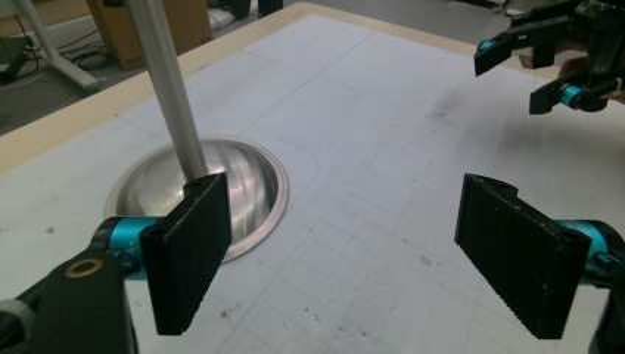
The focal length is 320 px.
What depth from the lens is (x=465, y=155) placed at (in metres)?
0.327

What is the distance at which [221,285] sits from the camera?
21.7 cm

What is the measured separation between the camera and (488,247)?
87 mm

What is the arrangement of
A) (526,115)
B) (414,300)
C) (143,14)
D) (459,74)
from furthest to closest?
(459,74) > (526,115) > (414,300) > (143,14)

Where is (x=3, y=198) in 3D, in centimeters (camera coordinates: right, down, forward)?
(-25.1, 1.7, 25.8)

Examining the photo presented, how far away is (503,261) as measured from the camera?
8.1 centimetres

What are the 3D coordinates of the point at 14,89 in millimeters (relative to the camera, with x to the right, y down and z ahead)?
(-1405, -413, 1495)

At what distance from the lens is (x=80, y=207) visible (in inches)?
10.07

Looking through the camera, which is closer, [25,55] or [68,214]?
[68,214]

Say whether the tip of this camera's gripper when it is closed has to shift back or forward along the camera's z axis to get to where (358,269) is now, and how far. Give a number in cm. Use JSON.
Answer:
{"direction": "forward", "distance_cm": 11.7}

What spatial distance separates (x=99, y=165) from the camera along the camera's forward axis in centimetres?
29.0

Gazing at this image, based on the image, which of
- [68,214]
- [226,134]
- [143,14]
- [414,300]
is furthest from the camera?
[226,134]

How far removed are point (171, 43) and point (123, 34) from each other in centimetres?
174.0

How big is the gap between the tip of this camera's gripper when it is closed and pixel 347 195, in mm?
168

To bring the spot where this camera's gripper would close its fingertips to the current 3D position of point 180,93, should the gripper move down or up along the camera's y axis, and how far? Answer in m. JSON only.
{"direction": "up", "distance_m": 0.061}

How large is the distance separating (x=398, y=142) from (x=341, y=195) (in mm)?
102

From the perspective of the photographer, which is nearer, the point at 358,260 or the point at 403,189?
the point at 358,260

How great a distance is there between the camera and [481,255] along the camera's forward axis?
9.0 centimetres

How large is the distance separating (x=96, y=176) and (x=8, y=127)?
1.488 m

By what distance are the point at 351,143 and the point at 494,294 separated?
0.181 m

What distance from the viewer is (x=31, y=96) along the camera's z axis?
4.806ft

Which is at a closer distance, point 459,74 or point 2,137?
point 2,137

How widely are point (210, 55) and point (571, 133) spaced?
1.551ft

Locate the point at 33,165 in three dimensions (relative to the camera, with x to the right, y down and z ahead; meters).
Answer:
(-0.252, -0.010, 0.285)

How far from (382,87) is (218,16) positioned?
2097 mm

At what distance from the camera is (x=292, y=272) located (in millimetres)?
227

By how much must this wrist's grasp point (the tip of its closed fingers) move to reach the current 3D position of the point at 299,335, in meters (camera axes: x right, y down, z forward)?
(-0.018, 0.090, 0.083)
